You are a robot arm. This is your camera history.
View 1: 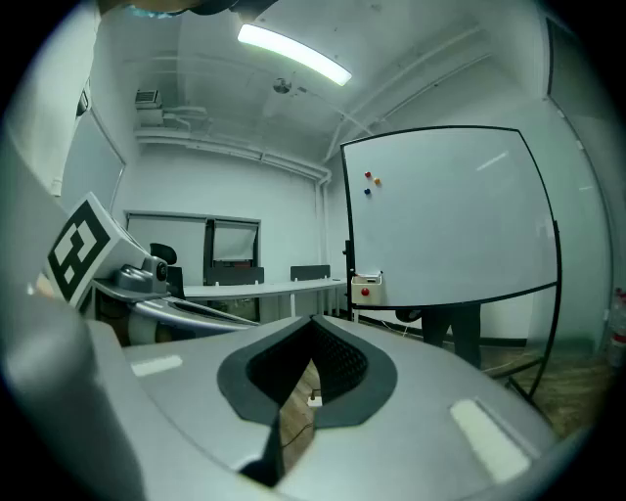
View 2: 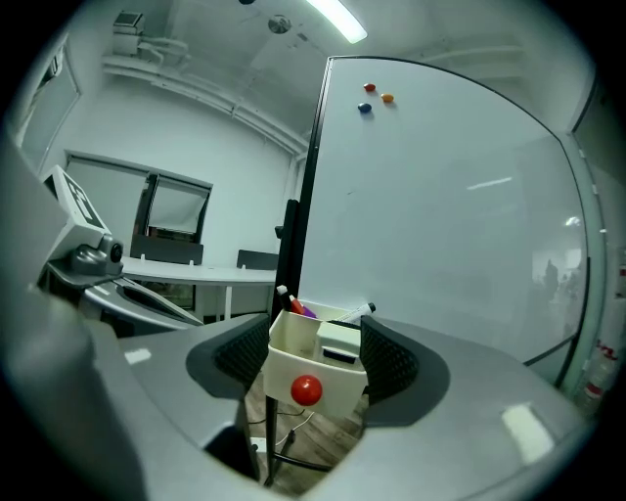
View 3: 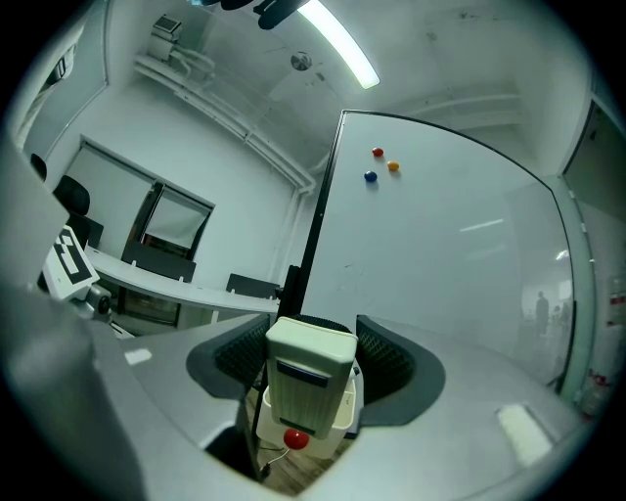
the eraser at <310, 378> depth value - 8 centimetres
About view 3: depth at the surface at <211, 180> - 162 centimetres
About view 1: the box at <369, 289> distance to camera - 54 centimetres
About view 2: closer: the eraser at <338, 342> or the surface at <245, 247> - The eraser at <338, 342>
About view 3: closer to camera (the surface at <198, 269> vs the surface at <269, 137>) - The surface at <198, 269>
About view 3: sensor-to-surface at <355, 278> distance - 26 centimetres
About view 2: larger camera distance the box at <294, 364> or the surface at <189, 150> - The surface at <189, 150>
